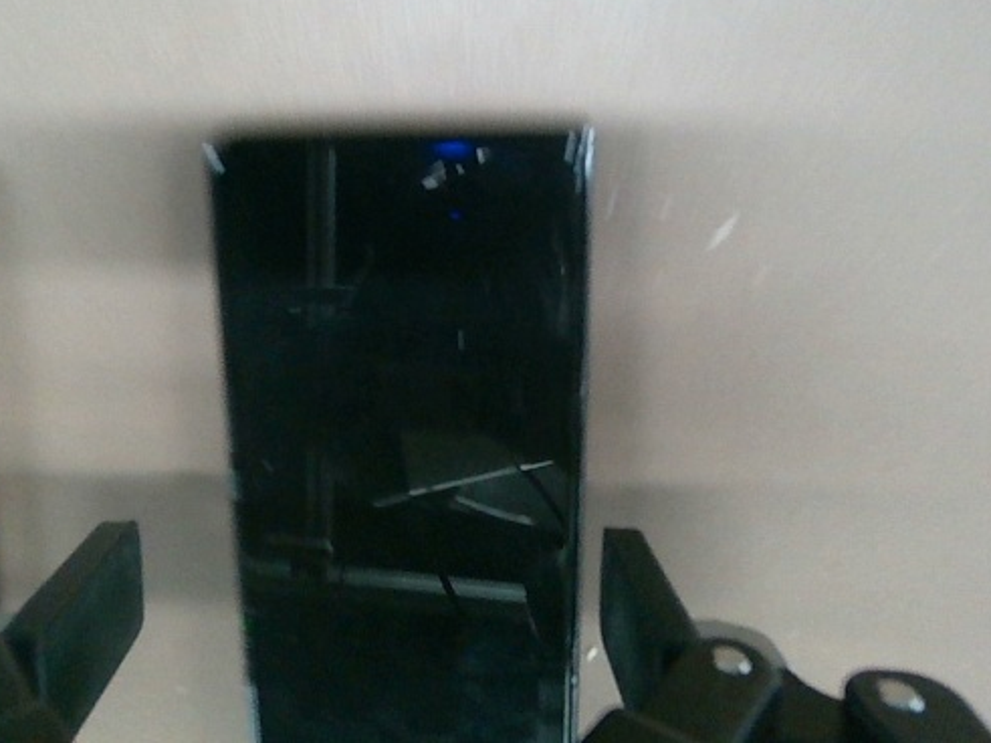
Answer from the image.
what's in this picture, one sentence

A shiny black phone-like slab lies on a pale beige surface, with dark gripper fingers visible at the lower left and lower right.

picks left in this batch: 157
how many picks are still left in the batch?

There are 157 picks left.

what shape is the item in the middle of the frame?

It's a flat, elongated rectangle.

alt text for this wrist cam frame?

Glossy black slab between gripper fingers

